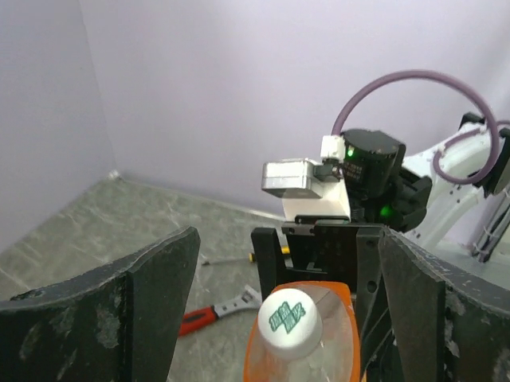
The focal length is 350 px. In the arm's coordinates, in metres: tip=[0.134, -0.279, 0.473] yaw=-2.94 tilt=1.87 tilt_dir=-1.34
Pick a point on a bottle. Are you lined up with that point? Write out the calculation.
Bottle: at (304, 341)
Spot straight below the gripper: below the image
Offset right in the image ≈ 0.012 m
Offset up in the image ≈ -0.020 m (measured parallel to the ground, though from here the point appears above the landing spot)
Image right, in the arm's axes = (cos(yaw), sin(yaw)) = (cos(-2.94), sin(-2.94)) = (-0.980, -0.200)
Image up, in the arm's axes = (-sin(yaw), cos(yaw)) = (0.200, -0.980)
Move = offset right × image right + offset up × image up = 0.012 × (-0.980, -0.200) + (-0.020) × (0.200, -0.980) = (-0.016, 0.017) m
Goal = tip + move = (0.134, -0.279) + (-0.016, 0.017) = (0.118, -0.262) m
Length of the move = √((-0.016)² + 0.017²) = 0.023 m
Lined up (within 0.02 m)? 0.023 ≥ 0.02, so no
